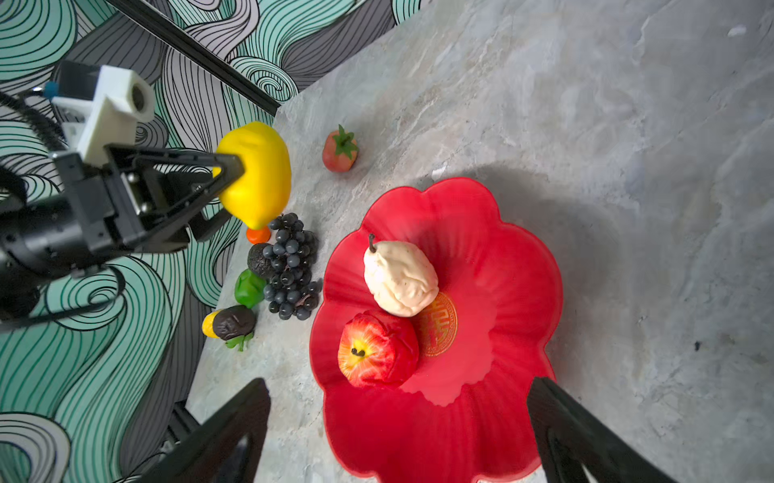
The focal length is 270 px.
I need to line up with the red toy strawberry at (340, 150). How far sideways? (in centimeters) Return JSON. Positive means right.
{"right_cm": -8.7}

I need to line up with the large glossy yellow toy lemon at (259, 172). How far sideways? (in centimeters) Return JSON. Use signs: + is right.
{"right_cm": -11.4}

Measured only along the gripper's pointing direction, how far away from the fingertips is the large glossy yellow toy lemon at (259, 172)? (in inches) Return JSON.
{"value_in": 6.4}

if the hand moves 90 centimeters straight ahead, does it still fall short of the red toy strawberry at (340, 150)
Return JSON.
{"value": false}

